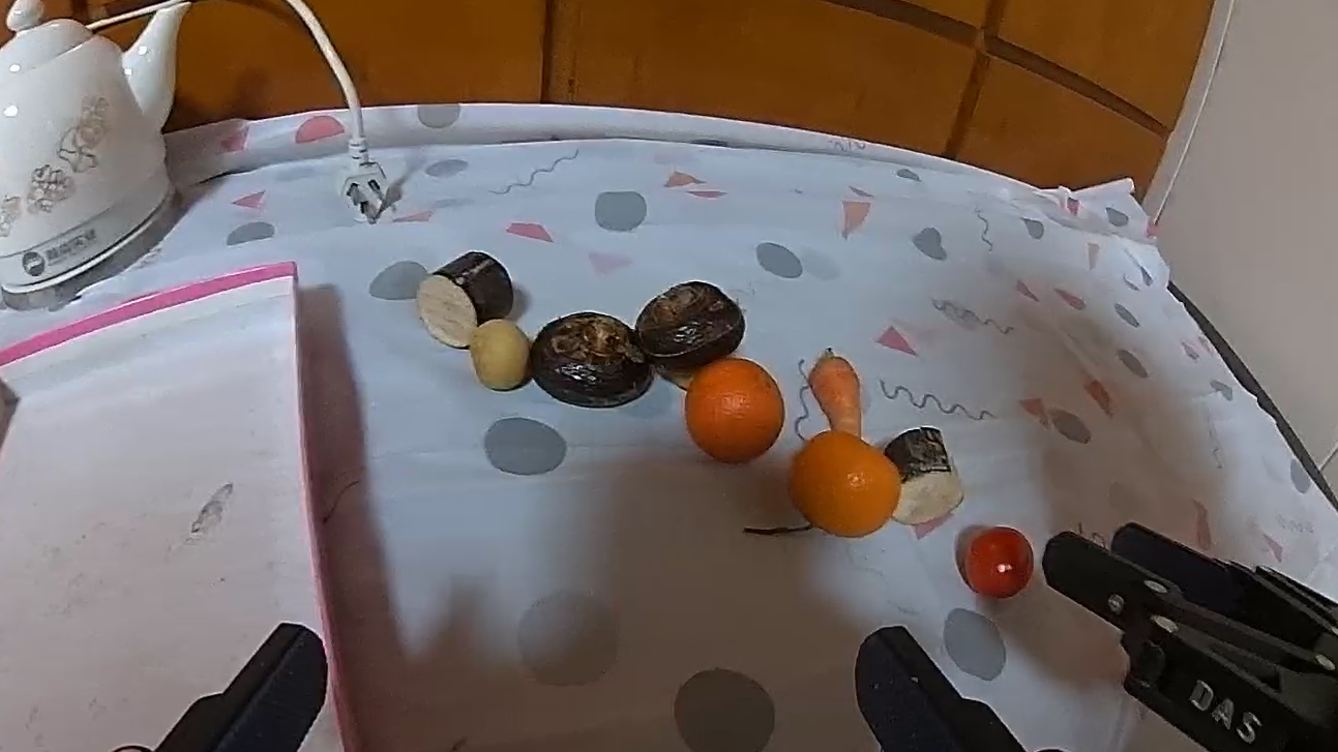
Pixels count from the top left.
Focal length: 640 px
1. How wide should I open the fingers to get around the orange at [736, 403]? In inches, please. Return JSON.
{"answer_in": 1.5}
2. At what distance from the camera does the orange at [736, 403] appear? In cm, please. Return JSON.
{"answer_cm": 22.8}
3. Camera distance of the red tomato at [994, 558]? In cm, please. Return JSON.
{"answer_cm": 20.3}
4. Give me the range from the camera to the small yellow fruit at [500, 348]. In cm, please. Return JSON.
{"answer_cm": 24.6}
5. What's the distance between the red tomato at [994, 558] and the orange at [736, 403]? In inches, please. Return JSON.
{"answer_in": 4.7}
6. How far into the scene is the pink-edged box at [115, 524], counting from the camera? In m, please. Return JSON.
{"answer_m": 0.191}
